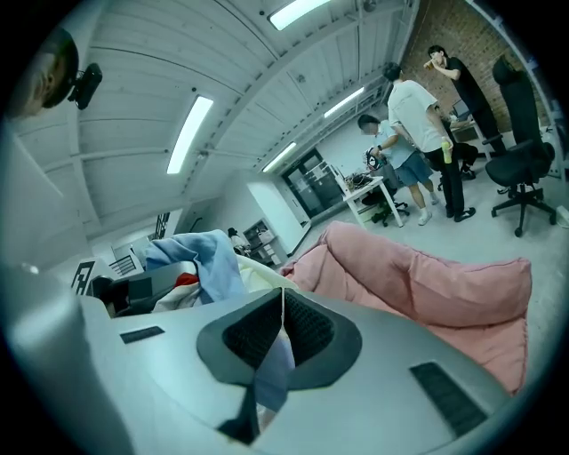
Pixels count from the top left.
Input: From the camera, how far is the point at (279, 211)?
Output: 4.109 meters.
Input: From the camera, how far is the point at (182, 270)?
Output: 0.114 meters.
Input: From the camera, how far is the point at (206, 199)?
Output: 3.431 meters.
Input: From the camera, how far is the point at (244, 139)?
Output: 2.542 meters.
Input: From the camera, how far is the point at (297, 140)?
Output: 3.846 meters.
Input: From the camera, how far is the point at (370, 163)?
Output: 1.911 meters.
